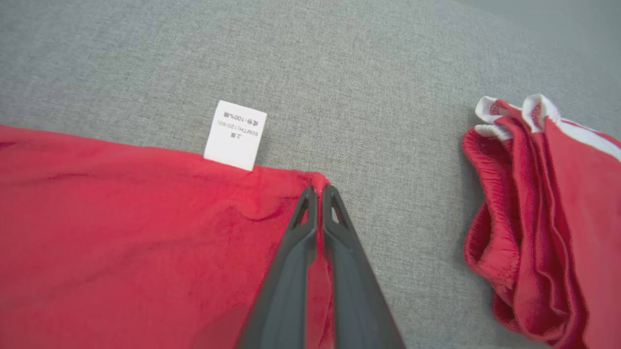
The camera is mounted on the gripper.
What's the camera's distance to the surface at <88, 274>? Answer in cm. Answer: 10.9 cm, roughly.
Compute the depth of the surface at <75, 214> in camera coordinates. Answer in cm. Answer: Approximately 11.6 cm.
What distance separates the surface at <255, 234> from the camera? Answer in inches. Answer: 5.0 in.
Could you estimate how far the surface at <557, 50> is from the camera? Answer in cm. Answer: Looks like 24.2 cm.
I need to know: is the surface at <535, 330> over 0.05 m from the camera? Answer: yes
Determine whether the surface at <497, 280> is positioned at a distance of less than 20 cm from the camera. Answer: yes
